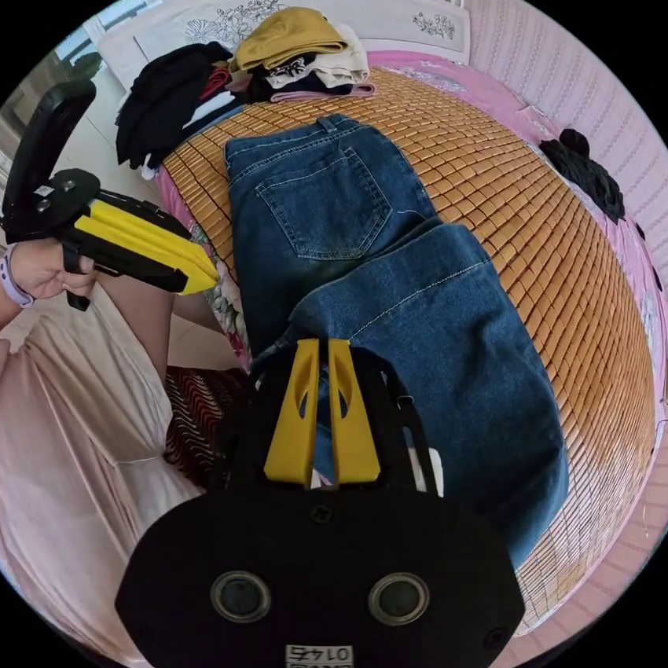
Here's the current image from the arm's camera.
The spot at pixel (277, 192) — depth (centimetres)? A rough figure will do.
~27 centimetres
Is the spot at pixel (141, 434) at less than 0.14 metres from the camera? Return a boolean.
false
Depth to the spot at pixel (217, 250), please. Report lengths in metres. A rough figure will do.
~0.32 metres
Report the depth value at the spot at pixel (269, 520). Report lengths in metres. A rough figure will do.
~0.04 metres
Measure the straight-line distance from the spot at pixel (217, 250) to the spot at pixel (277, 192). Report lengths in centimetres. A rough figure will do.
~14 centimetres
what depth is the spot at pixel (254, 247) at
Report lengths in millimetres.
~267 millimetres
